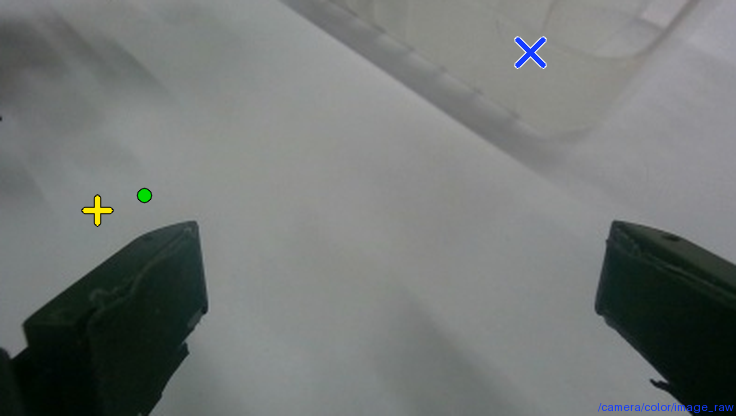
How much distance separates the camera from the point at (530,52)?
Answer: Its depth is about 16.9 cm.
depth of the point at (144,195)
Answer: It's roughly 18.8 cm from the lens.
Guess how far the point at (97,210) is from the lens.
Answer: It's 18.4 cm away.
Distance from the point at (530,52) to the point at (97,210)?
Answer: Straight line: 20.4 cm.
